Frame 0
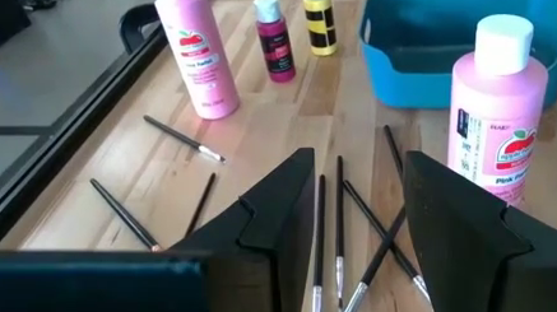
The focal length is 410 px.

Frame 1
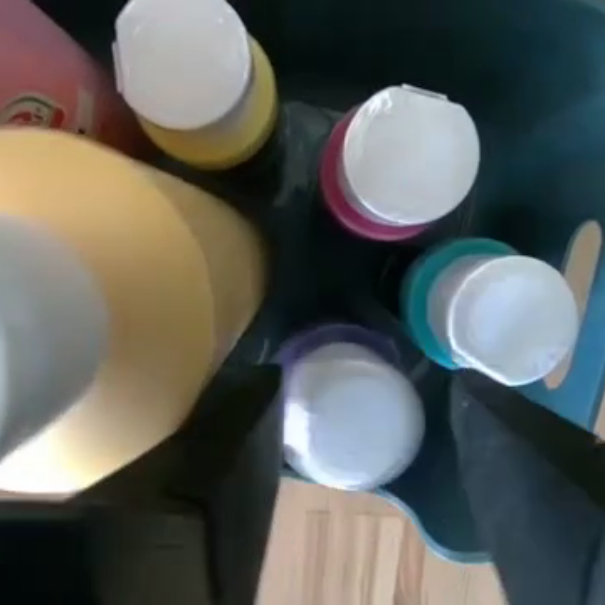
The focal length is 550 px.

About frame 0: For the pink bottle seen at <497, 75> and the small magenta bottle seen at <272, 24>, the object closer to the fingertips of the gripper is the pink bottle.
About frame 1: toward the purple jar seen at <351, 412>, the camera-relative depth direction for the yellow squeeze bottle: farther
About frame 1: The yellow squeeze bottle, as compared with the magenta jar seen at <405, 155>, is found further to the left in the image.
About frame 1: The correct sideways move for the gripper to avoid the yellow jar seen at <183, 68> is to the right.
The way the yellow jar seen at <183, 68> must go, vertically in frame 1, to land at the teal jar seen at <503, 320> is down.
